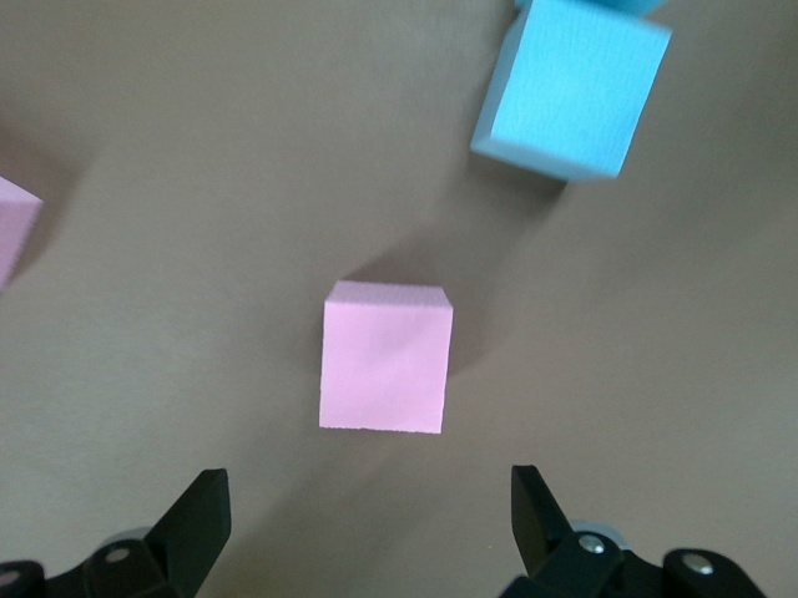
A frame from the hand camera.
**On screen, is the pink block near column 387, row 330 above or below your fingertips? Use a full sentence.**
The pink block near column 387, row 330 appears above the fingertips in the picture.

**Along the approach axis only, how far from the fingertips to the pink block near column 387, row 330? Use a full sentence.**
In the gripper's forward direction, the gap from the tips to the pink block near column 387, row 330 measures 5.8 centimetres.

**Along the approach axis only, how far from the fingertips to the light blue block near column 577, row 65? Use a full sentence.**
In the gripper's forward direction, the gap from the tips to the light blue block near column 577, row 65 measures 5.2 centimetres.

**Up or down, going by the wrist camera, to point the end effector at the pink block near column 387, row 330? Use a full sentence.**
Aiming the end effector at the pink block near column 387, row 330 requires, in the camera image, a move up.

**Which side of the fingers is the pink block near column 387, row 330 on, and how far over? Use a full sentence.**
The lateral shift required before the jaws line up with the pink block near column 387, row 330 is 0.5 centimetres right.

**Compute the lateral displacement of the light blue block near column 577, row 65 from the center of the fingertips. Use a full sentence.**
Measured sideways from the fingers, the position of the light blue block near column 577, row 65 is 8.4 centimetres right.

